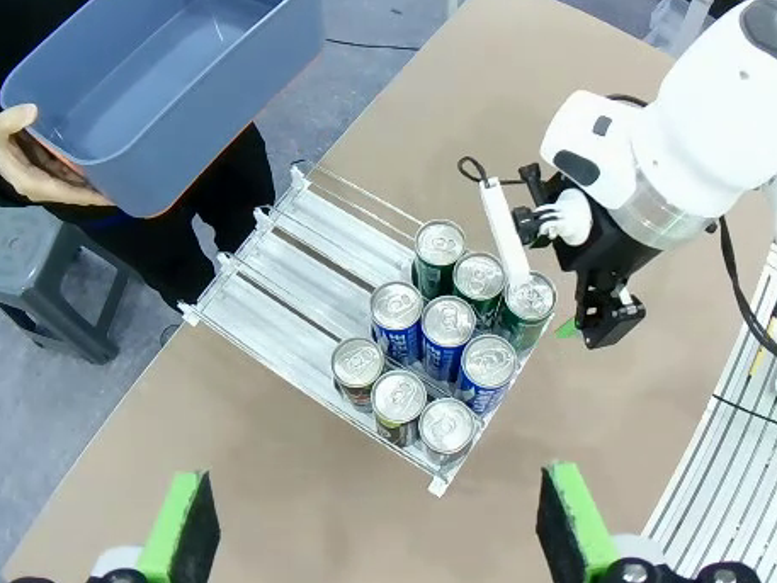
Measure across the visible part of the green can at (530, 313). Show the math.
True span ≈ 4.7 cm
Edges: (504, 299), (546, 322)
Apparent span = √((546 − 504)² + (322 − 299)²) = 48 px
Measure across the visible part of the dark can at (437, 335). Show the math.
True span ≈ 4.3 cm
Edges: (422, 330), (465, 344)
Apparent span = √((465 − 422)² + (344 − 330)²) = 45 px
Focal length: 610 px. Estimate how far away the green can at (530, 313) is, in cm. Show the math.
Distance from the camera = focal length × true span ÷ apparent span = 610 × 4.7 ÷ 48 = 59.7 cm
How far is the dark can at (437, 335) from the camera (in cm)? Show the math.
Distance from the camera = focal length × true span ÷ apparent span = 610 × 4.3 ÷ 45 = 58.3 cm
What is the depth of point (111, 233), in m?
0.869
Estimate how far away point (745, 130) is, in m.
0.279
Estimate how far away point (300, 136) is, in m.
1.974
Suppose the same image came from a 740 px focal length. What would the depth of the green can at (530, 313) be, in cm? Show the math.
Distance from the camera = focal length × true span ÷ apparent span = 740 × 4.7 ÷ 48 = 72.5 cm
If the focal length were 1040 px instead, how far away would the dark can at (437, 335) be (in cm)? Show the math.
Distance from the camera = focal length × true span ÷ apparent span = 1040 × 4.3 ÷ 45 = 99.4 cm
